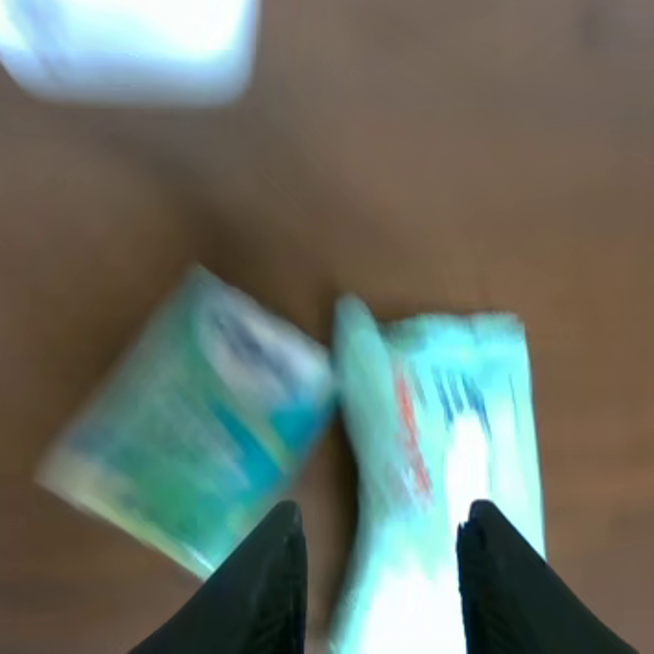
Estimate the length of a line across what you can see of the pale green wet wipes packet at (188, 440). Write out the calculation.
Real span ≈ 7.3 cm
Edges: (122, 528), (281, 320)
Apparent span = sqrt((281 - 122)^2 + (528 - 320)^2) = 262 px
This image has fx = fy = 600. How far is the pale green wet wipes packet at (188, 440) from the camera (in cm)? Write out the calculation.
Distance = focal length * real span / apparent span = 600 * 7.3 / 262 = 16.7 cm
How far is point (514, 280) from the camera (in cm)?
25.8
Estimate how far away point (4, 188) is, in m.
0.20
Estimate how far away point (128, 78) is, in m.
0.22
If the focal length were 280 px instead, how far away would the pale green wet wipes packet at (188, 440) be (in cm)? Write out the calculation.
Distance = focal length * real span / apparent span = 280 * 7.3 / 262 = 7.8 cm
